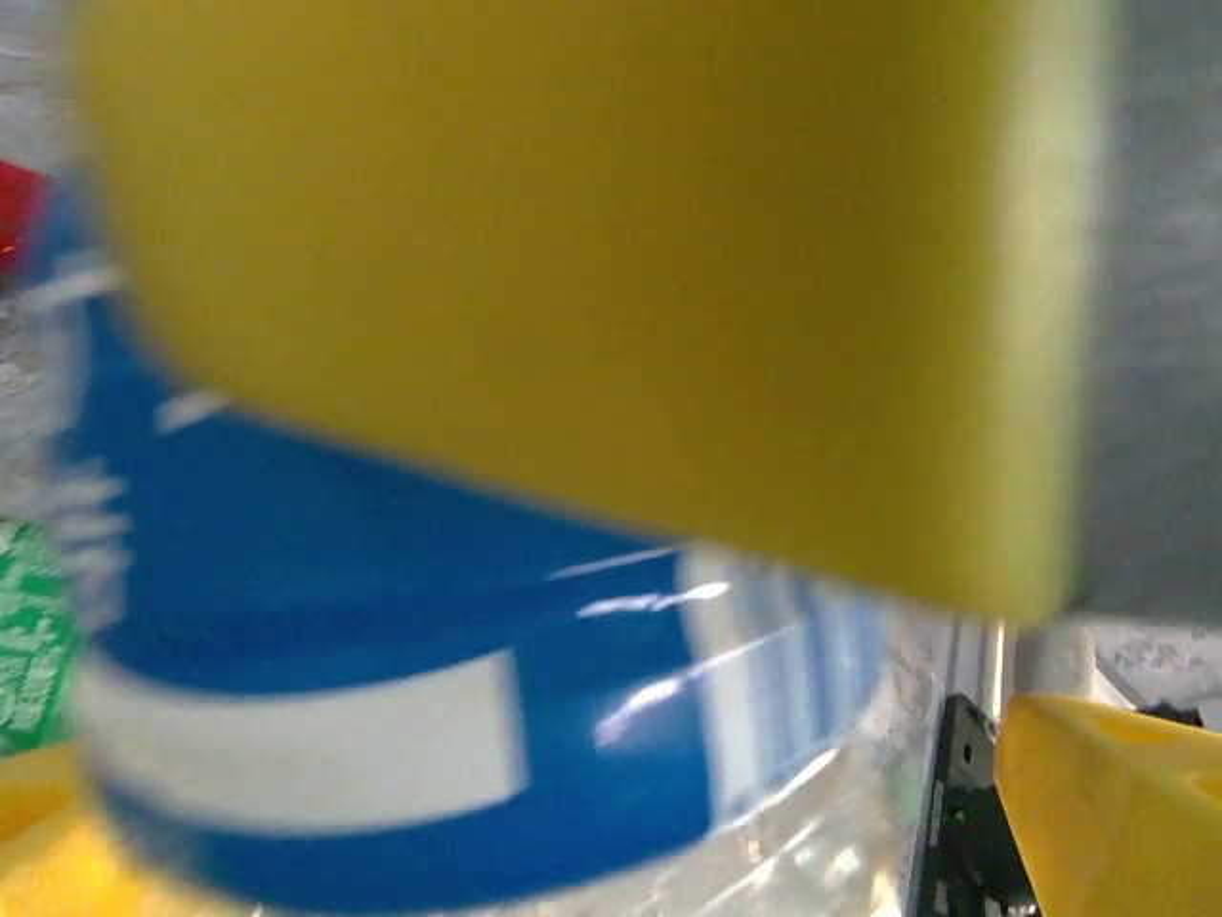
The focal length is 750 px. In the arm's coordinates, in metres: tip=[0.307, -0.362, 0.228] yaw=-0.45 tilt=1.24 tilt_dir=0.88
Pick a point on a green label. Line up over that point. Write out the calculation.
Green label: pixel (35, 621)
Spot straight below the gripper: below the picture
Gap right in the picture ≈ -0.082 m
Gap up in the picture ≈ 0.055 m
Picture right, in the arm's axes = (cos(yaw), sin(yaw)) = (cos(-0.45), sin(-0.45)) = (0.900, -0.435)
Picture up, in the arm's axes = (-sin(yaw), cos(yaw)) = (0.435, 0.900)
Move = gap right × picture right + gap up × picture up = -0.082 × (0.900, -0.435) + 0.055 × (0.435, 0.900) = (-0.050, 0.085) m
New position = tip + move = (0.307, -0.362) + (-0.050, 0.085) = (0.257, -0.277) m
Length of the move = √((-0.050)² + 0.085²) = 0.099 m
Lined up to begin with (within 0.02 m)? 0.099 ≥ 0.02, so no
